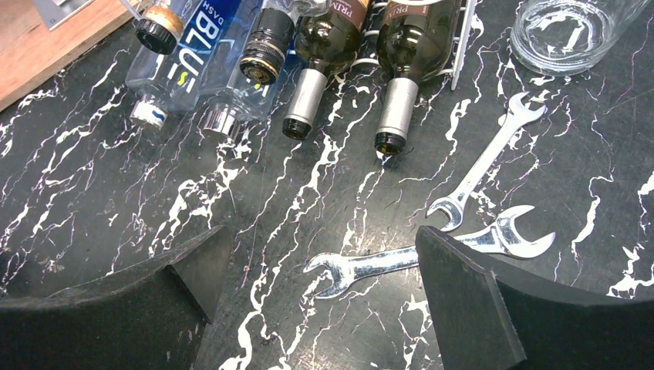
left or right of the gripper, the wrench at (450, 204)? Right
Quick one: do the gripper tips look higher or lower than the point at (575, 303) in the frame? Higher
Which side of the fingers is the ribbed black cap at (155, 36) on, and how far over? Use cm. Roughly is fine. 13 centimetres left
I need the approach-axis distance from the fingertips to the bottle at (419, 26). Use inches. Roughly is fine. 9 inches
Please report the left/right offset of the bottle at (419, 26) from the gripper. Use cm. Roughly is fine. 9 centimetres right
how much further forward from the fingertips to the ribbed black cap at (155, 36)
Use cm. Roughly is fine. 17 centimetres
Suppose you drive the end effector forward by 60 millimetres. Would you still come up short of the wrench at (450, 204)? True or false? True
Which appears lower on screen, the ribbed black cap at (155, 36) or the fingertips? The fingertips
